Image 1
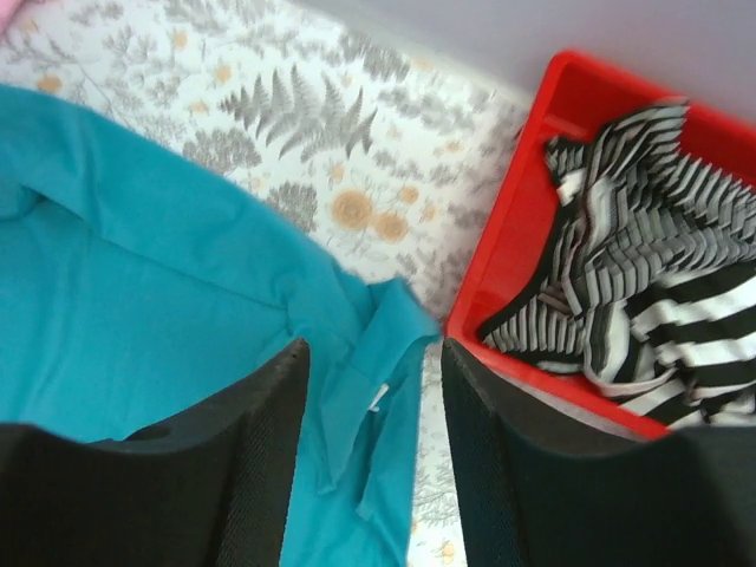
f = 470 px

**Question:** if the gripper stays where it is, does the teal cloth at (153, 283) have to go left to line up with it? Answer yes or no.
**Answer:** No

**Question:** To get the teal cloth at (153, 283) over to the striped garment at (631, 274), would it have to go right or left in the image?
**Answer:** Right

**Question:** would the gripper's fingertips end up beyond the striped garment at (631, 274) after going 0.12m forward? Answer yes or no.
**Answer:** No

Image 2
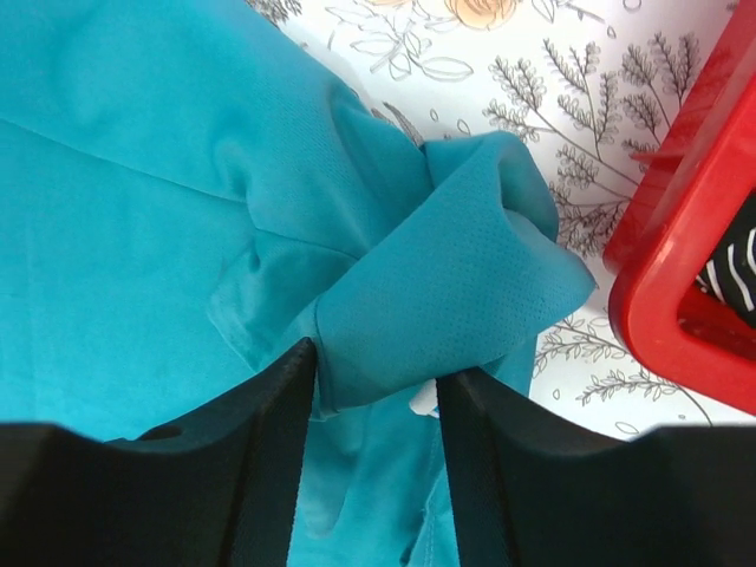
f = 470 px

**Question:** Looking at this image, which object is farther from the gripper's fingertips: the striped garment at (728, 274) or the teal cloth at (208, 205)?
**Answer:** The striped garment

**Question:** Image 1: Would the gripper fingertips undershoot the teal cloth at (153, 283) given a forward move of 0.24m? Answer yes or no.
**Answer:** No

